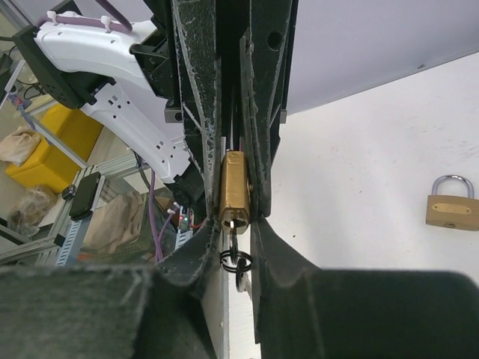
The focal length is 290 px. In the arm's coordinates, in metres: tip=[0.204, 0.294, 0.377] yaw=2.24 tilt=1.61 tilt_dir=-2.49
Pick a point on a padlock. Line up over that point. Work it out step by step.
Padlock: pixel (233, 187)
Where the gripper would land: (237, 216)
Offset right in the picture ≈ 0.012 m
Offset up in the picture ≈ -0.014 m, ignoring height (the point only appears above the landing spot because of the viewpoint)
Picture right, in the arm's axes = (cos(yaw), sin(yaw)) = (cos(2.24), sin(2.24)) = (-0.620, 0.784)
Picture up, in the arm's axes = (-sin(yaw), cos(yaw)) = (-0.784, -0.620)
Move = offset right × picture right + offset up × picture up = 0.012 × (-0.620, 0.784) + (-0.014) × (-0.784, -0.620) = (0.004, 0.018) m
New position = tip + move = (0.204, 0.294) + (0.004, 0.018) = (0.208, 0.312) m
Length of the move = √(0.004² + 0.018²) = 0.018 m
Lined up to begin with (within 0.02 m)? 0.018 < 0.02, so yes
